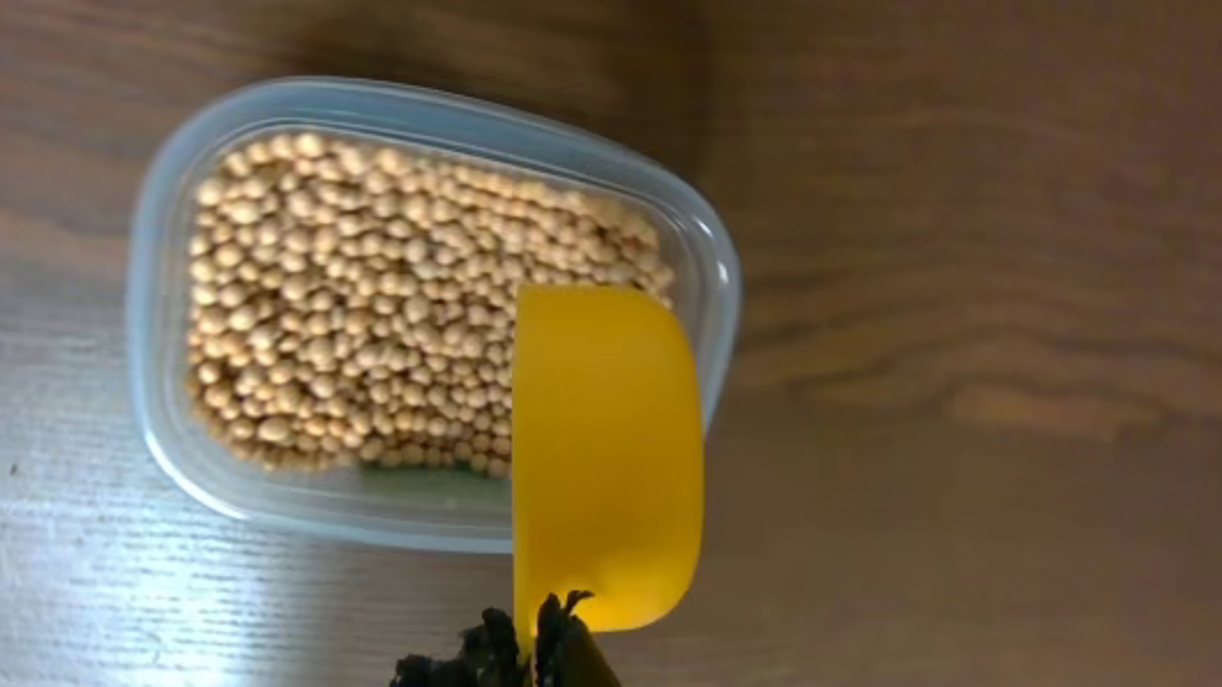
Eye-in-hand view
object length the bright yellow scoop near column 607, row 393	54 millimeters
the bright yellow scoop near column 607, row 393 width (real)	29 millimeters
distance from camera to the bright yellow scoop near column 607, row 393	112 millimeters
